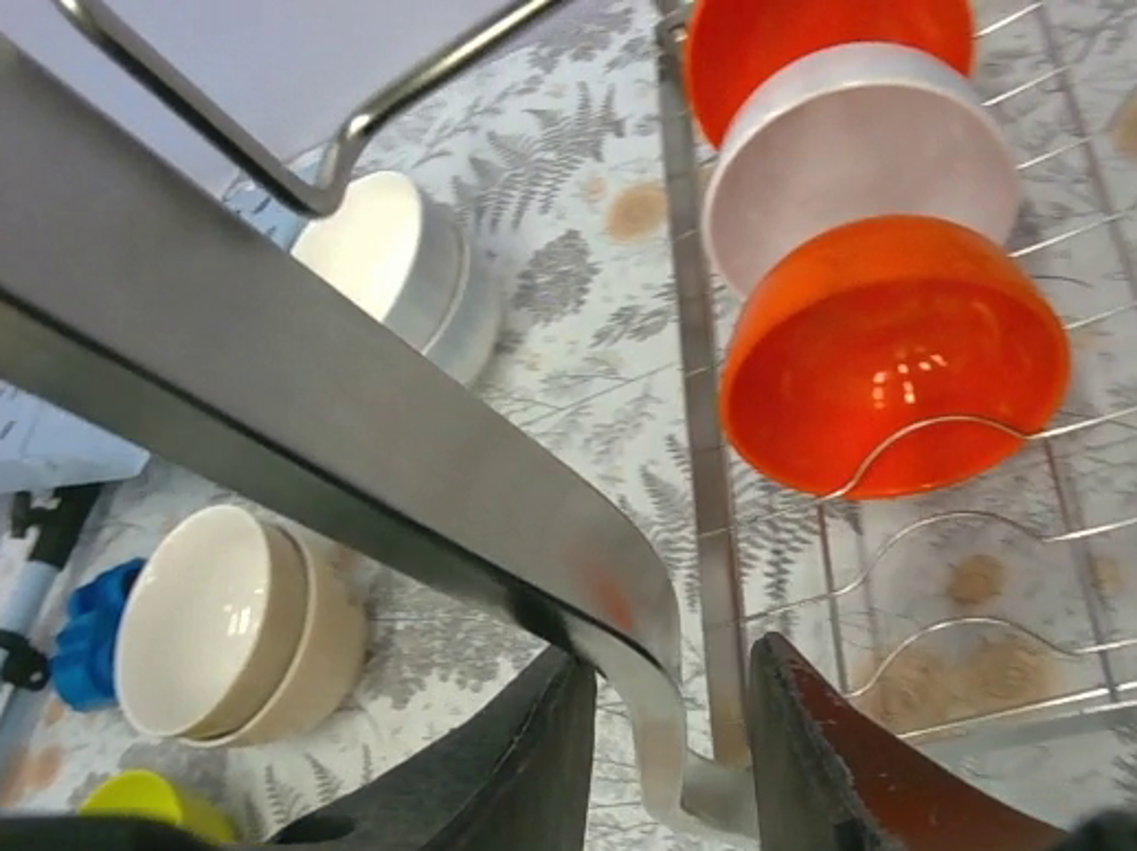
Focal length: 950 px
Q: depth of the orange-red bowl seen at [896, 334]
In centimeters, please. Number only.
A: 31.1
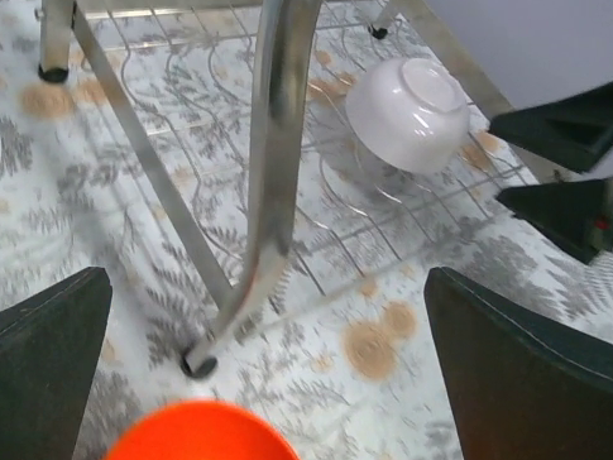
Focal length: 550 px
Q: depth of the white bowl seen at [407, 100]
In centimeters, please. Number only.
A: 43.7
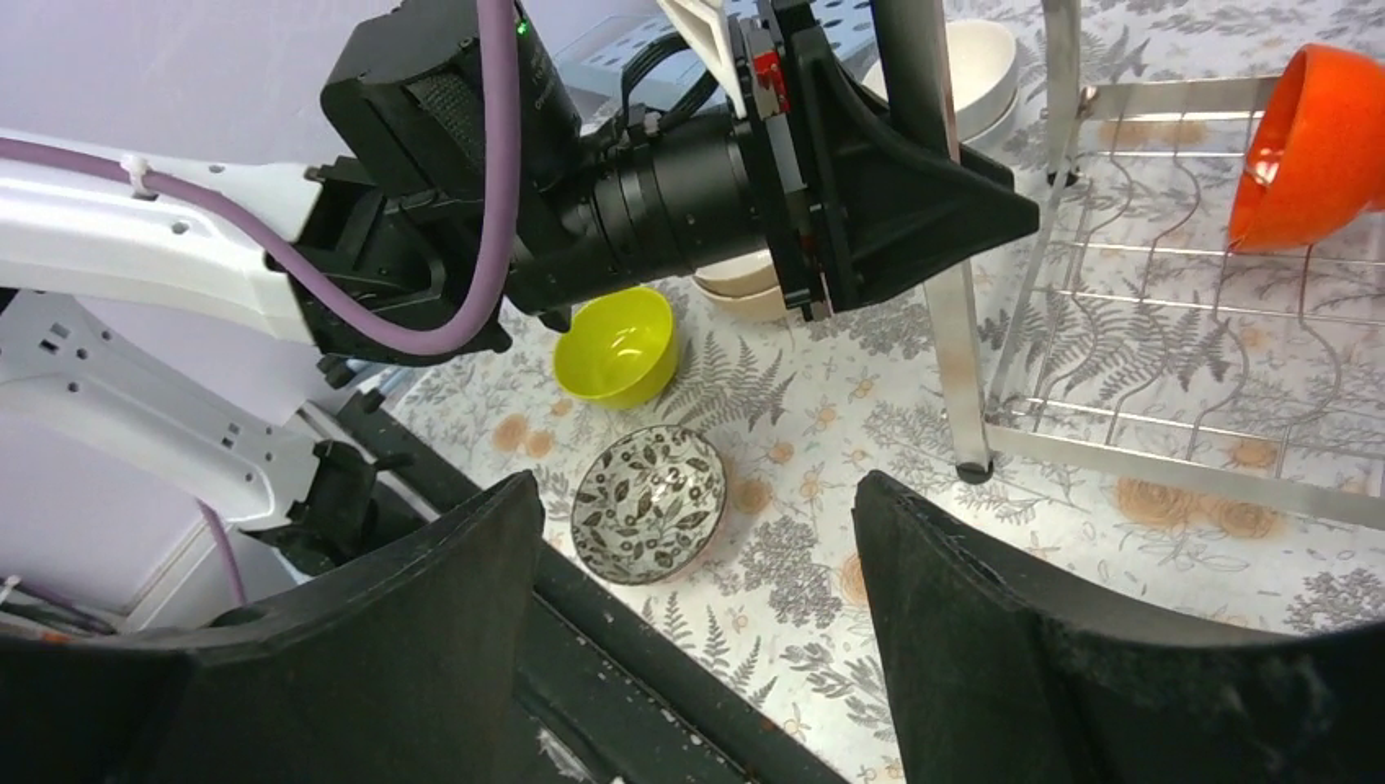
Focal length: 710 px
Q: depth of the white bowl seen at [984, 64]
In centimeters, please. Number only.
A: 53.9
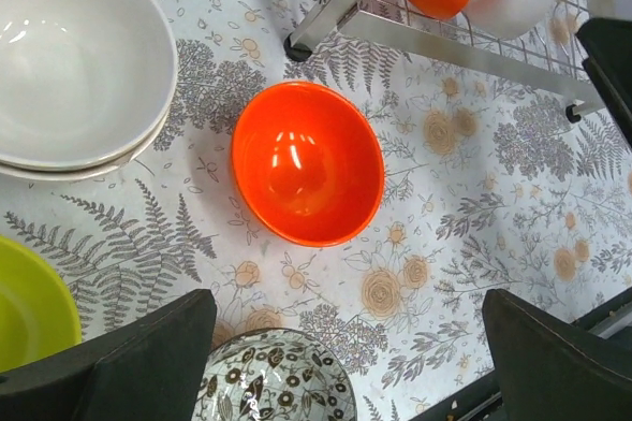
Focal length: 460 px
Q: depth of the orange bowl seen at [307, 160]
In centimeters, please. Number only.
A: 33.9
